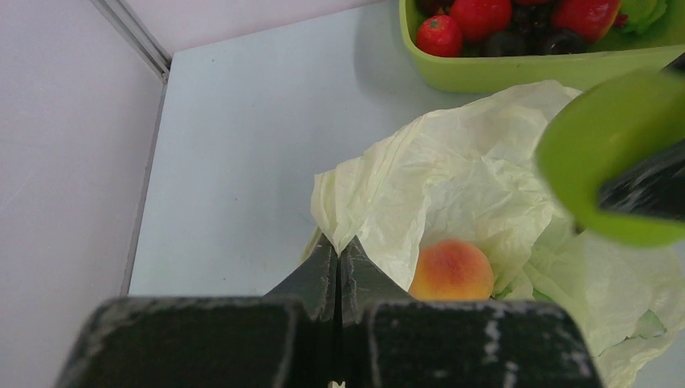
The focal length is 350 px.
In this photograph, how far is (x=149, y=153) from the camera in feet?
1.937

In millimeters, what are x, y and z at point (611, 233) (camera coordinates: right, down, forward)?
(118, 17, 152)

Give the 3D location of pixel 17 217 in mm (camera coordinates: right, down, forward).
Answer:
(-360, 25, 378)

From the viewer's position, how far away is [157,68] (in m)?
0.650

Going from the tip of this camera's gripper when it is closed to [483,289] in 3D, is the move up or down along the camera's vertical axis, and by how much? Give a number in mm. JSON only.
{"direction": "down", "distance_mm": 64}

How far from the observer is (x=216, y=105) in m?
0.562

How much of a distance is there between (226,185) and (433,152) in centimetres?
36.2

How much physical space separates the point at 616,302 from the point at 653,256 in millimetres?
46

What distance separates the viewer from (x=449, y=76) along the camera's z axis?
0.438m

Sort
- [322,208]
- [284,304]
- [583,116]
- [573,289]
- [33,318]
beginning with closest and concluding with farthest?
1. [284,304]
2. [322,208]
3. [583,116]
4. [573,289]
5. [33,318]

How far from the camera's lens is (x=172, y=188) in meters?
0.503

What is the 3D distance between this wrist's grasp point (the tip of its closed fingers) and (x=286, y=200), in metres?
0.318

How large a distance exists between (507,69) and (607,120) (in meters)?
0.296

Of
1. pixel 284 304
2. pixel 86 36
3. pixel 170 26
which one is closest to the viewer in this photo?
pixel 284 304

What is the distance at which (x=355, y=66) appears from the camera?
1.775 ft

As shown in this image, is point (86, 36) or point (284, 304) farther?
point (86, 36)

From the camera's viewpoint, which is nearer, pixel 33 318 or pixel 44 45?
pixel 33 318

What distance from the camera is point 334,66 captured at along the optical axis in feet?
1.801

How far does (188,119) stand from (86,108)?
0.134m

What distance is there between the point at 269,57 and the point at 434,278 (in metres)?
0.464

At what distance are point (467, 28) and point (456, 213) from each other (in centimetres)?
27.8

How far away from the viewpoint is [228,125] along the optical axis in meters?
0.537

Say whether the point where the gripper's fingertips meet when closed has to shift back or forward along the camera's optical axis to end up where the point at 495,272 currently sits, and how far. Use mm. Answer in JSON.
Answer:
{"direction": "forward", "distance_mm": 180}

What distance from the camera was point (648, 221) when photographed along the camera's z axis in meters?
0.145

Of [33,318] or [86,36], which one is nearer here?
[33,318]

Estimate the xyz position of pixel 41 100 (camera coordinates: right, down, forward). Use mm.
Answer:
(-376, -116, 426)

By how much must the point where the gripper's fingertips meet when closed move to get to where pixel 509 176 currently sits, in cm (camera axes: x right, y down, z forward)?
(15.0, -3.5, 16.5)
